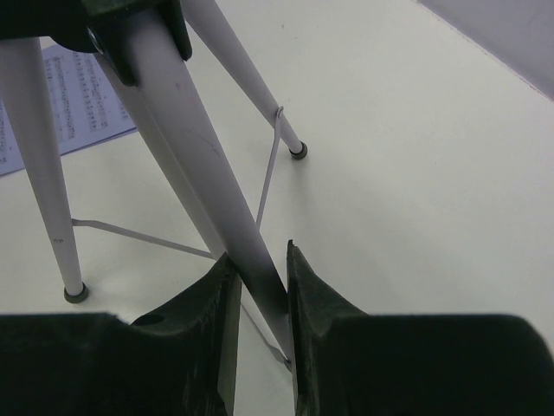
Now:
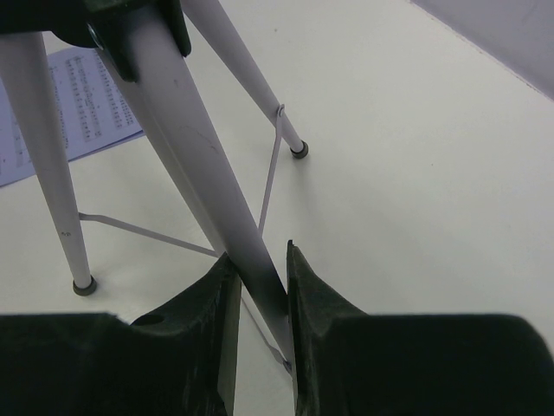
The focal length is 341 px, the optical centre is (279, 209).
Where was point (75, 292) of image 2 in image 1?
[66, 299]
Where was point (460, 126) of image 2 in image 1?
[464, 128]
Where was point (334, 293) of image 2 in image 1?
on the gripper
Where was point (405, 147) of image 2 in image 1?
[408, 150]
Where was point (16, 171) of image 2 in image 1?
[5, 171]
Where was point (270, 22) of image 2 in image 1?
[270, 20]
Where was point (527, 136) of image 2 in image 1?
[532, 139]
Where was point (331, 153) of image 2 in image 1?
[332, 156]
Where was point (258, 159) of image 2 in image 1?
[257, 161]
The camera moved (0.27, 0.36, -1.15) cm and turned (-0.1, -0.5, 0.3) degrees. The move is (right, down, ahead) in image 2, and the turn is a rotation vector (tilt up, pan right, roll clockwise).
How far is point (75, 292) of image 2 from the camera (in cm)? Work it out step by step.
In image 1: (66, 299)
Lens distortion: small
Corrected for the turn = (66, 299) rotated by (0.1, 0.5, -0.3) degrees = (71, 299)
Parallax in y = 299 - 292 = 7 px, too small to triangulate
Depth ≈ 32.9 cm
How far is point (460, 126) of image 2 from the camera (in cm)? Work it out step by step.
In image 1: (464, 128)
Lens distortion: small
Corrected for the turn = (464, 128) rotated by (0.1, 0.5, -0.3) degrees = (468, 126)
Parallax in x = 468 - 460 = 8 px, too small to triangulate
Depth ≈ 40.3 cm
